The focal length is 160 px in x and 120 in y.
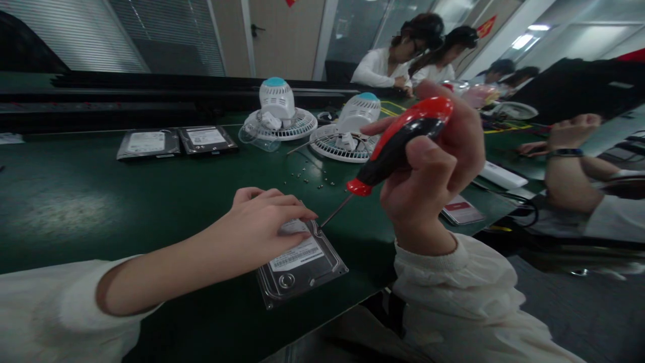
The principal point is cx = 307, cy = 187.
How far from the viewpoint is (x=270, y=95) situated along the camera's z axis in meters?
0.373

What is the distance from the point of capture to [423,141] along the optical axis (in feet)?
0.322

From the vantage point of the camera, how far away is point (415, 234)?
15.4cm

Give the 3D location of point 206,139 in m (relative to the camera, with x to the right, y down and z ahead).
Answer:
(-0.233, -0.148, 0.368)

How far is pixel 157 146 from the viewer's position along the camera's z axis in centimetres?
33.4

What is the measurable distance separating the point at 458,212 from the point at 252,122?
553 millimetres

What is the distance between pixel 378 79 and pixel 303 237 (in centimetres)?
132.3

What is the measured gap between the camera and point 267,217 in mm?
144

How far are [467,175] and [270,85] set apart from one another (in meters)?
0.452

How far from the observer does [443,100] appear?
10.1cm

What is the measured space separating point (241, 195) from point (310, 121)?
39.2 cm

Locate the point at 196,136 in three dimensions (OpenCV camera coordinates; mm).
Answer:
(-259, -158, 370)

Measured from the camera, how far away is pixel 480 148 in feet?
0.344

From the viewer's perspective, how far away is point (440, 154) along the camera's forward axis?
0.093 metres

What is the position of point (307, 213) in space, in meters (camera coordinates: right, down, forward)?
(0.001, 0.040, 0.188)

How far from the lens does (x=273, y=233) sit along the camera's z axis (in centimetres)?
14.7
